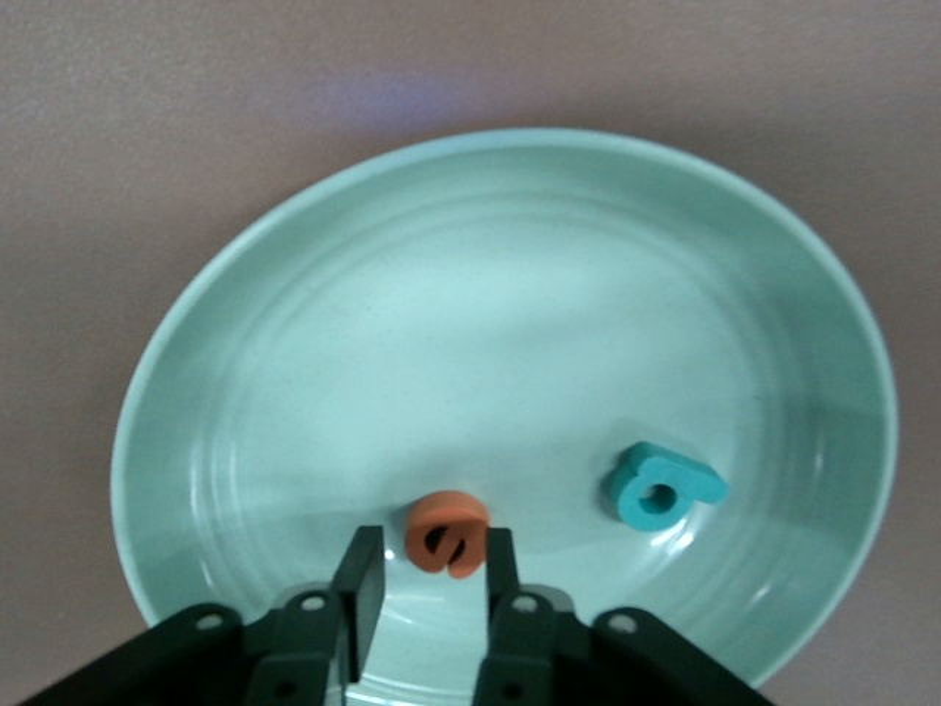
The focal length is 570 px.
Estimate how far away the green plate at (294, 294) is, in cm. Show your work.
Actual size ≈ 18.3 cm
Edges: (114, 442), (895, 391)
Size in pixels = √((895 − 114)² + (442 − 391)²) = 783 px
Distance = focal length × actual size ÷ size in pixels = 570 × 18.3 ÷ 783 = 13.3 cm
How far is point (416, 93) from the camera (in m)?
0.128
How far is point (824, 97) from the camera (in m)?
0.136
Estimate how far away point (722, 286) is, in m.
0.141
